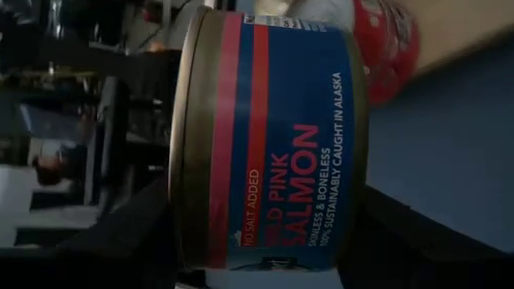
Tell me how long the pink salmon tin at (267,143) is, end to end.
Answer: 65mm
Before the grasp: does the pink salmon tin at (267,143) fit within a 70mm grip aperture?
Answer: yep
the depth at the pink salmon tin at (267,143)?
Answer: 73mm
